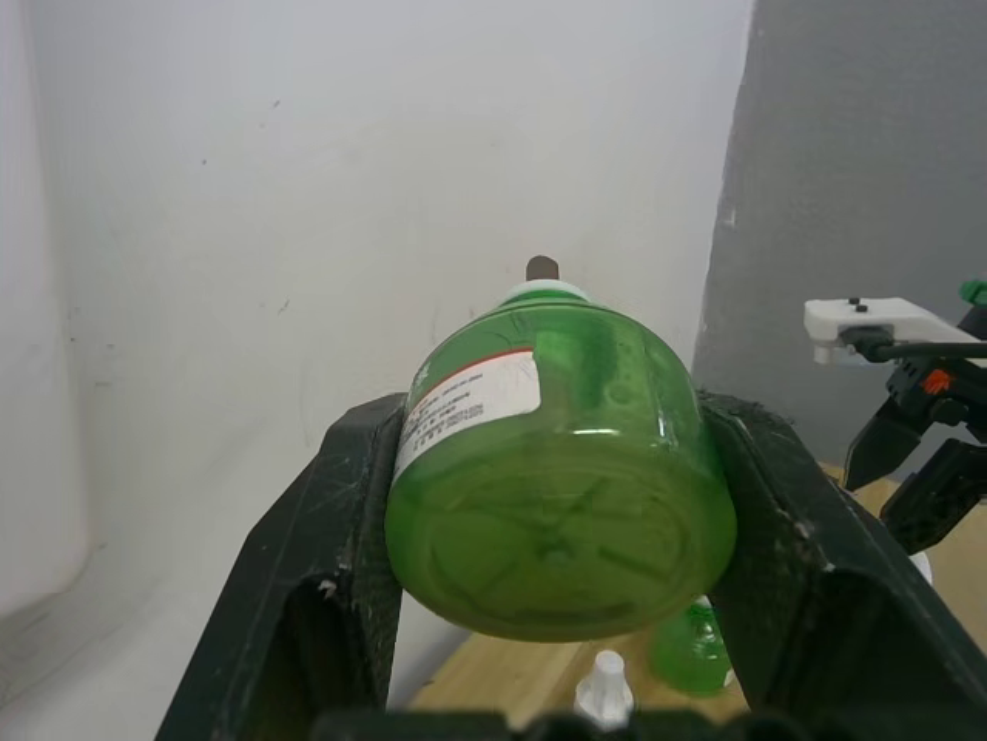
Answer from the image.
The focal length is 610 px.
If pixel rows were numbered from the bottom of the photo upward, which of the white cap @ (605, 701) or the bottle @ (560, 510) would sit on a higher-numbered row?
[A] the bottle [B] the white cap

A

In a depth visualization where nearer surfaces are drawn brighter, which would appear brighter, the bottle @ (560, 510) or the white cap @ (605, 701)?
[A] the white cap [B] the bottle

B

